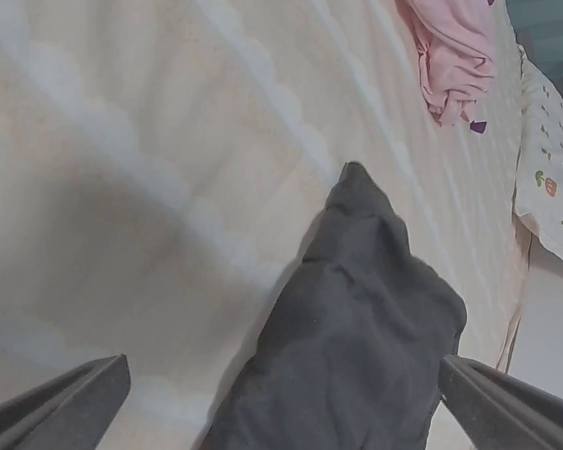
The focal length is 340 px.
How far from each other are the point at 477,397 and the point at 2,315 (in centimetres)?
14.1

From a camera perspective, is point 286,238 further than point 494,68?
No

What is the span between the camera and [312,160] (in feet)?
0.640

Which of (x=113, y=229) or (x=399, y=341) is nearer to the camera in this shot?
(x=113, y=229)

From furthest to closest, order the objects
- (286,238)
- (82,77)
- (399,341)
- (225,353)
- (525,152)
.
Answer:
(525,152)
(399,341)
(286,238)
(225,353)
(82,77)

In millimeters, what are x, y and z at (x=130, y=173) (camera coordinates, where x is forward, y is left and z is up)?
(122, 58, 19)

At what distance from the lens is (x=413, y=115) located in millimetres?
292

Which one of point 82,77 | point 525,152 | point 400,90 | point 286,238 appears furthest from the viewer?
point 525,152

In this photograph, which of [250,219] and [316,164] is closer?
[250,219]

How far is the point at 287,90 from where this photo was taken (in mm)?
175

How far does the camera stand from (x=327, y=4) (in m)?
0.194

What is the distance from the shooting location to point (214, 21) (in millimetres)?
139

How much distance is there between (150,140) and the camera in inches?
4.96

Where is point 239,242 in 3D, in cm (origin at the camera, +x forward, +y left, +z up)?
(16.3, 2.0, -0.8)

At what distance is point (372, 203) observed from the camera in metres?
0.200

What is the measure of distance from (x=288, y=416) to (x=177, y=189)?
12.3 centimetres

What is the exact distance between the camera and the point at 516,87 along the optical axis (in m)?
0.797

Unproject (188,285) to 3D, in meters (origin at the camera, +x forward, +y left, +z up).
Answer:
(0.144, 0.040, -0.026)

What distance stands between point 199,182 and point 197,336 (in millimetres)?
69

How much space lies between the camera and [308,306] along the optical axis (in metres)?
0.168

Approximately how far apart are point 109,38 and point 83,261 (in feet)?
0.274

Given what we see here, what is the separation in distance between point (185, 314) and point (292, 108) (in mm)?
119

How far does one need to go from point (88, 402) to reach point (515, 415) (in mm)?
100
